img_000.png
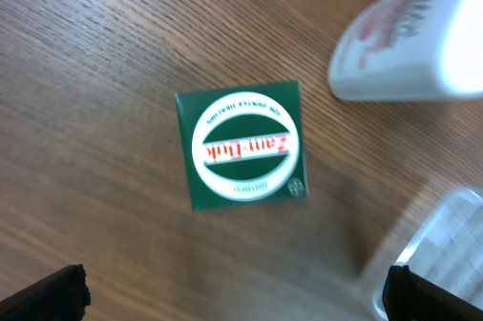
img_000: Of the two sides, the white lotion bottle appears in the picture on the right.
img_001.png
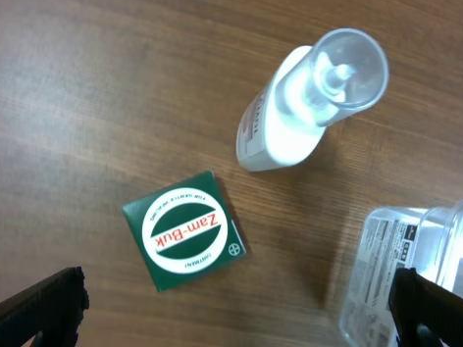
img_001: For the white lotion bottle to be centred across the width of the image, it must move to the left.
